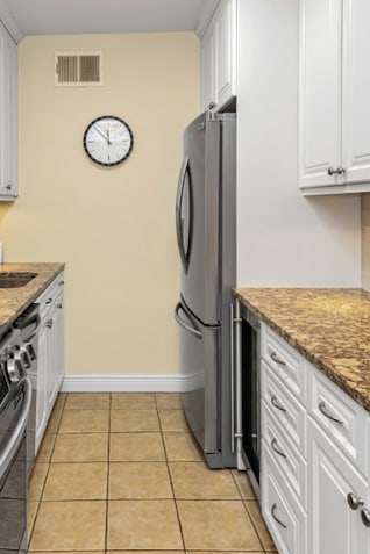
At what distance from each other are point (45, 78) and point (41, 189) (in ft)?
2.59

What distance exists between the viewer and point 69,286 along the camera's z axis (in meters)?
3.79

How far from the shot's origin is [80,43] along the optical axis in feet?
11.8

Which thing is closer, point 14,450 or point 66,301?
point 14,450

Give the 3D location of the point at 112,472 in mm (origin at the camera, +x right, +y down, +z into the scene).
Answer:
(-369, 945, 2766)

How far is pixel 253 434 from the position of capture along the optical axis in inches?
102

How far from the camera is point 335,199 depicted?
2774 millimetres

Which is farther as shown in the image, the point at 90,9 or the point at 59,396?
the point at 59,396

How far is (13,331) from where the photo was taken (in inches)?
79.1

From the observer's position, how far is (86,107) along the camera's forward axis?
3656 millimetres

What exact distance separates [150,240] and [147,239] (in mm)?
26

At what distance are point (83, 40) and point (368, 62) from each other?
2329 mm

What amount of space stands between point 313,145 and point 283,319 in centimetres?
89

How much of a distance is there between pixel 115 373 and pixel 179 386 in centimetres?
45

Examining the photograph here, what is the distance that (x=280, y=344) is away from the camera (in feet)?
6.51

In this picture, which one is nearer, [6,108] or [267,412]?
[267,412]

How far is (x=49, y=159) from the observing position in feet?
12.1

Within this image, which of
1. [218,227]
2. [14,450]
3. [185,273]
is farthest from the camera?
[185,273]

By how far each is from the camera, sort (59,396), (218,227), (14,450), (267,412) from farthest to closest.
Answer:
(59,396)
(218,227)
(267,412)
(14,450)

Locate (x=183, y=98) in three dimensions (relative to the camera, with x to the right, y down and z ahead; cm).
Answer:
(-1, -125, 370)

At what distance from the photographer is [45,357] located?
2.95 meters

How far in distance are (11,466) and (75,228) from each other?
2.45m

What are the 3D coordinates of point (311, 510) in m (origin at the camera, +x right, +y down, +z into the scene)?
(0.35, 0.65, 1.70)
